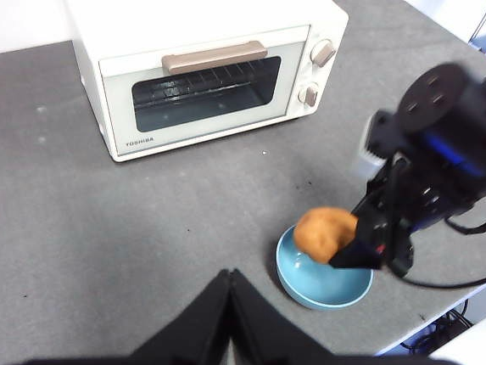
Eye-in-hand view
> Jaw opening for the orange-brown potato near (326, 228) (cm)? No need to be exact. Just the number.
6
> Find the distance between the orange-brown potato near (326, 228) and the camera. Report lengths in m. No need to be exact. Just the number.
0.44
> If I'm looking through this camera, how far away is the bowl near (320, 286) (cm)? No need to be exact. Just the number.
50
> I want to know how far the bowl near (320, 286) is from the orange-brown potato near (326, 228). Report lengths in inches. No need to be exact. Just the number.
4
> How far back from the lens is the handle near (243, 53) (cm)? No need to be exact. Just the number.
48
